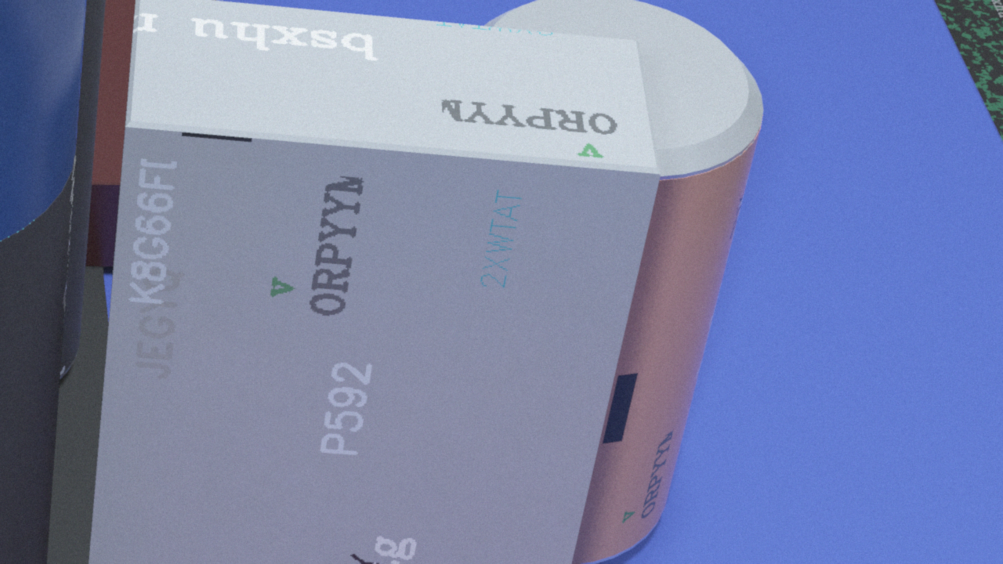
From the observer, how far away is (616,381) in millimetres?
629

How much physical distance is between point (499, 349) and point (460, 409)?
0.053 feet

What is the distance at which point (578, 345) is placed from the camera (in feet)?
1.74

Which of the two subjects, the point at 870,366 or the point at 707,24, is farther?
the point at 707,24

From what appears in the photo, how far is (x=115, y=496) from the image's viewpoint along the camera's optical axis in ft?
1.80

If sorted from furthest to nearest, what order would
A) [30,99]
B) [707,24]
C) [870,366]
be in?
[707,24] > [870,366] > [30,99]

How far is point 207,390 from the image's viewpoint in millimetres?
532

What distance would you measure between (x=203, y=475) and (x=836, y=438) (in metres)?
0.23

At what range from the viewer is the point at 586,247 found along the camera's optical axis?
516mm

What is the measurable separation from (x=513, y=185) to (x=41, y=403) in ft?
0.33

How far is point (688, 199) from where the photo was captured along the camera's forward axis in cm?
60.2

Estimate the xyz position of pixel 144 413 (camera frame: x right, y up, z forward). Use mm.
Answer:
(-67, -25, 535)

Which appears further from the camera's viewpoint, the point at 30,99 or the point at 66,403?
the point at 66,403

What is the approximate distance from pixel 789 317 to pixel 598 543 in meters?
0.12

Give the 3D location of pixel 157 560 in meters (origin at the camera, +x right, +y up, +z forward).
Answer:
(-0.067, -0.054, 0.559)

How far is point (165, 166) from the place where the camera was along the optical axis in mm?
499

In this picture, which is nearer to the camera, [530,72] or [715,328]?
[530,72]

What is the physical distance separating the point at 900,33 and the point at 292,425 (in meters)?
0.39

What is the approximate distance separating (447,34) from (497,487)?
8.9 cm

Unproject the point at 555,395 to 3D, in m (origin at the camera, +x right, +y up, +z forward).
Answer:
(0.010, -0.021, 0.538)

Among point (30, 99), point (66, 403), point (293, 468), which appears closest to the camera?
point (30, 99)

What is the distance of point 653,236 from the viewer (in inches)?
23.82

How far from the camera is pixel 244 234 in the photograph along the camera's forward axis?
0.51 m
